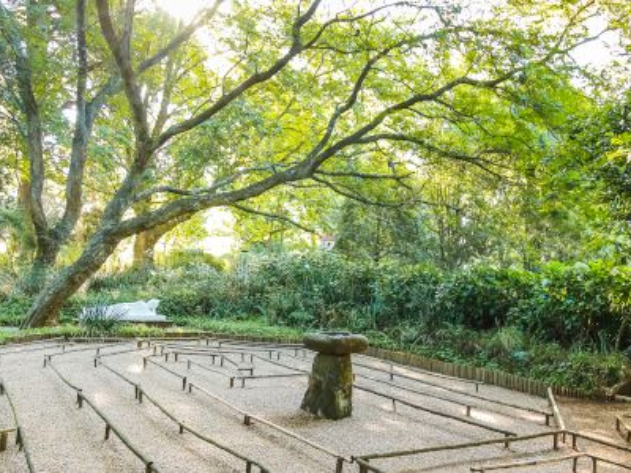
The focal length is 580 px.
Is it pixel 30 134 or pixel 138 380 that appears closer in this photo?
pixel 138 380

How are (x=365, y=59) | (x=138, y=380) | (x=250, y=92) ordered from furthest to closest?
(x=250, y=92)
(x=365, y=59)
(x=138, y=380)

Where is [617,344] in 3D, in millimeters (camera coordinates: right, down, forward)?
(4444, 1595, 8158)

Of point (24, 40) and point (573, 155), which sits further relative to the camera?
point (24, 40)

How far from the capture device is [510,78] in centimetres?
916

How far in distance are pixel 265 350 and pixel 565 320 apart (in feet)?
17.1

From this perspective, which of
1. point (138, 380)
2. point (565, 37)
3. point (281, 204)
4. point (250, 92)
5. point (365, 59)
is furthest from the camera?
point (281, 204)

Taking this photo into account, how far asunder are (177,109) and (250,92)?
364 cm

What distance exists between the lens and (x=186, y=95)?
16720 millimetres

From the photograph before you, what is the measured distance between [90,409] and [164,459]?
1.88 m

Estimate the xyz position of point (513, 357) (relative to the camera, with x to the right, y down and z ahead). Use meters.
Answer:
(3.03, 1.85, 8.64)

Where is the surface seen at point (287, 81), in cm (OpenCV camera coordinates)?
(-55, -320, 1212)

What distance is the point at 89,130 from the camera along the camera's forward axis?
14.2m

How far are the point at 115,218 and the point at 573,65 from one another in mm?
9016

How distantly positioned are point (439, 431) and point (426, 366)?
3.75 m

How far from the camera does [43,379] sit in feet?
25.2

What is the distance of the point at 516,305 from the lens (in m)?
9.77

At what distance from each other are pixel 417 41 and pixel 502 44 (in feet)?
4.48

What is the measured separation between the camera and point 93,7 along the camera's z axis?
13133mm

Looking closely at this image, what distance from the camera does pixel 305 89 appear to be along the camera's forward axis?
12.5 metres

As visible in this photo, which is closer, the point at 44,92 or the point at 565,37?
the point at 565,37

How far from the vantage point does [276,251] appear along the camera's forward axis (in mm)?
19217

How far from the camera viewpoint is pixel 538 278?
9603 mm
